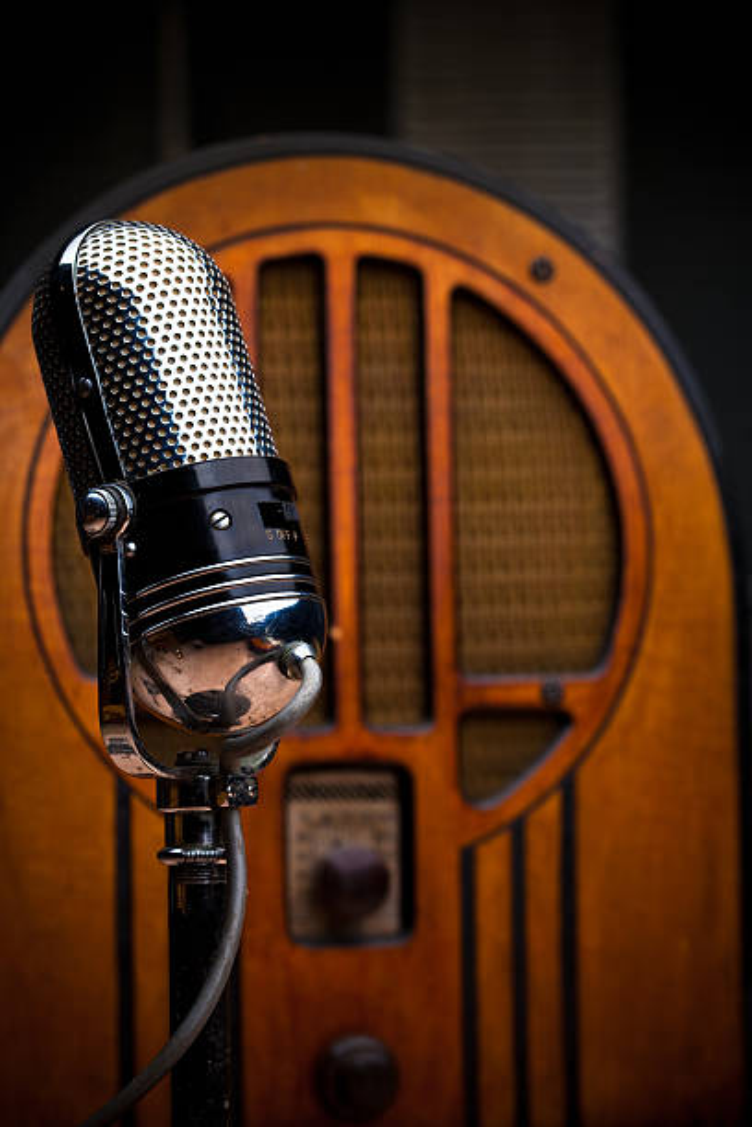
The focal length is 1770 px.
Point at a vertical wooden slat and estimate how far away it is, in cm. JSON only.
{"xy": [345, 487], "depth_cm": 105.4}
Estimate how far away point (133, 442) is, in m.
0.731
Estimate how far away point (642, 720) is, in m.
1.072
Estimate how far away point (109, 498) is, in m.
0.716
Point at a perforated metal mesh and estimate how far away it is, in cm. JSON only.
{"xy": [166, 348], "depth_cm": 73.5}
